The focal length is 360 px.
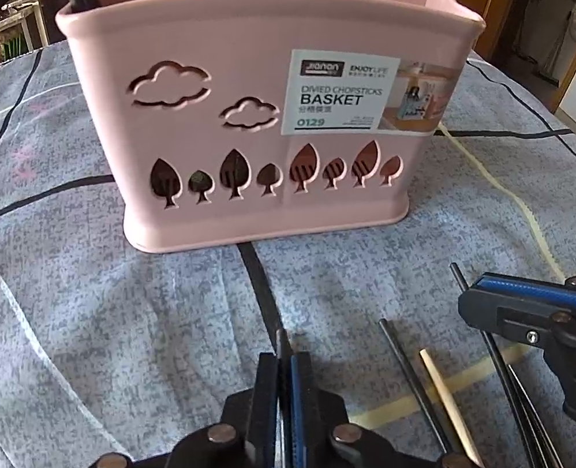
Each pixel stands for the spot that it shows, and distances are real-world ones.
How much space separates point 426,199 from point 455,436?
126mm

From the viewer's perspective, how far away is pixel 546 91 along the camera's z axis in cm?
243.4

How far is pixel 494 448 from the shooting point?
4.18 inches

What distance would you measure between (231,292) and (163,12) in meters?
0.106

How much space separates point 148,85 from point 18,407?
129 millimetres

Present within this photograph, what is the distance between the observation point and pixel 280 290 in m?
0.144

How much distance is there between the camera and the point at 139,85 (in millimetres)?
97

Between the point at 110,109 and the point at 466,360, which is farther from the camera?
the point at 466,360

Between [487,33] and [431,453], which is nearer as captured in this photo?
[431,453]

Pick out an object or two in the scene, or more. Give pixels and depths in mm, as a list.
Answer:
- bench (26, 314): 123 mm
- black chopstick (282, 340): 130 mm

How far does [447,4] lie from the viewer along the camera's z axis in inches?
4.58

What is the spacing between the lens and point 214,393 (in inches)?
4.51

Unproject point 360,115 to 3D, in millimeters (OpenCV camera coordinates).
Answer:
(27, -45, 126)

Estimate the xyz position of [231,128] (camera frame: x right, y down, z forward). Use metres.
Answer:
(-0.019, -0.037, 0.120)

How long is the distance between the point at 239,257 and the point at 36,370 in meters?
0.101

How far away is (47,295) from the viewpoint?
13.0 cm

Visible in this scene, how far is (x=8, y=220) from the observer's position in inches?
6.05

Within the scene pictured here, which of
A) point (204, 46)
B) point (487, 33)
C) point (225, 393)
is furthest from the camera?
point (487, 33)
